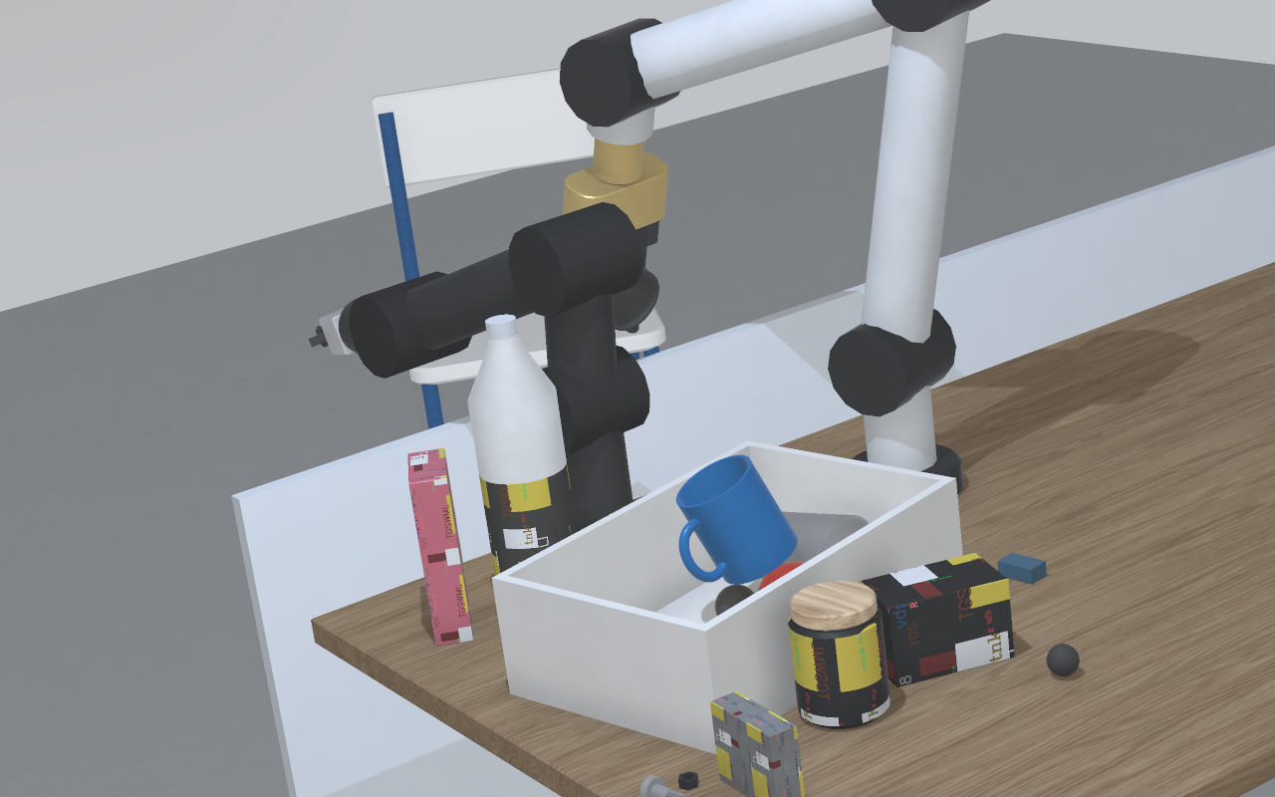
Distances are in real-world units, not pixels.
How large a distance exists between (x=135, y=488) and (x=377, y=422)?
0.541 m

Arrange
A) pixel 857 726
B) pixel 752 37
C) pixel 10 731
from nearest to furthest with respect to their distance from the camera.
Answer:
pixel 857 726 < pixel 752 37 < pixel 10 731

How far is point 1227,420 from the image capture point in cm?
269.8

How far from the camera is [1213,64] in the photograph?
7.489 metres

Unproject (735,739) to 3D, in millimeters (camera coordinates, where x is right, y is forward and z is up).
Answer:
(82, 2009, -286)

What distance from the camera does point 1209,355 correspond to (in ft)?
9.553

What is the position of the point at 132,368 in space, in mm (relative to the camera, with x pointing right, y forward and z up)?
(-1230, 5852, 74)

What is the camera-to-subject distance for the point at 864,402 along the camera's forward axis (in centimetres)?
254.6

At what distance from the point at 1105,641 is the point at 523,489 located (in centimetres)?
57.7

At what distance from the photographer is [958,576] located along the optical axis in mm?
2197

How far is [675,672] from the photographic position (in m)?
2.099

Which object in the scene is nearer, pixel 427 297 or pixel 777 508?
pixel 777 508

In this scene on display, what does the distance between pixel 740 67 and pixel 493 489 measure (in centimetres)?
52.3

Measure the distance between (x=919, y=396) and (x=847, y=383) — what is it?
7.9 centimetres

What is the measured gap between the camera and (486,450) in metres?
2.352

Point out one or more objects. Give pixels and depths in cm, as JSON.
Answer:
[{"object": "box", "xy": [943, 618], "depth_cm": 217.0}, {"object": "bottle", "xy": [519, 449], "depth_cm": 234.0}]

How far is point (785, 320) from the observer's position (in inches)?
114.62

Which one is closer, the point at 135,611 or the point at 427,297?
the point at 427,297
